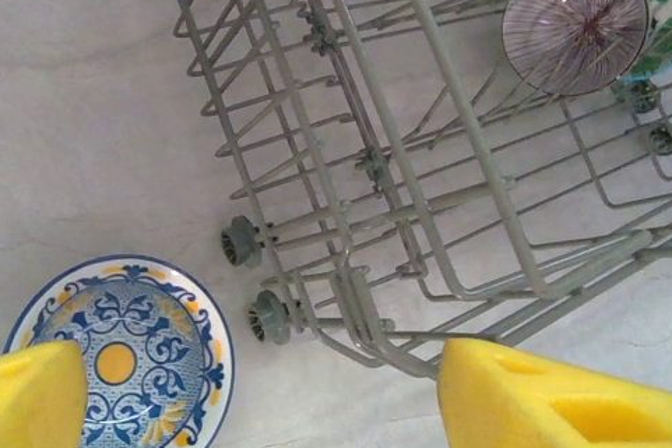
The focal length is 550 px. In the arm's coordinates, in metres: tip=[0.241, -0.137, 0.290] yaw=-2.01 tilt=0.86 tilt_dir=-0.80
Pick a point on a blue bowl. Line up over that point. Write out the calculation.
Blue bowl: pixel (118, 363)
Where the gripper would land: (90, 359)
Error right in the image ≈ 0.015 m
Error up in the image ≈ -0.002 m
Image right, in the arm's axes = (cos(yaw), sin(yaw)) = (cos(-2.01), sin(-2.01)) = (-0.425, -0.905)
Image up, in the arm's axes = (-sin(yaw), cos(yaw)) = (0.905, -0.425)
Move = error right × image right + error up × image up = 0.015 × (-0.425, -0.905) + (-0.002) × (0.905, -0.425) = (-0.008, -0.013) m
Goal = tip + move = (0.241, -0.137) + (-0.008, -0.013) = (0.233, -0.150) m
Length of the move = √((-0.008)² + (-0.013)²) = 0.015 m
Lined up already (within 0.02 m)? 0.015 < 0.02, so yes
